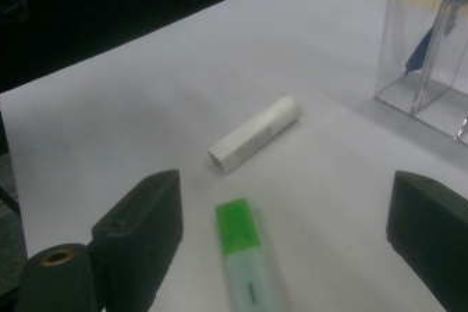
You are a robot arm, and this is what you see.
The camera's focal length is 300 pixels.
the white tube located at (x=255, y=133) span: 9 centimeters.
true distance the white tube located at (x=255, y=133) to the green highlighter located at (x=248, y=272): 12 centimeters.
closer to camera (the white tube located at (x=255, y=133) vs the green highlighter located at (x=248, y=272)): The green highlighter.
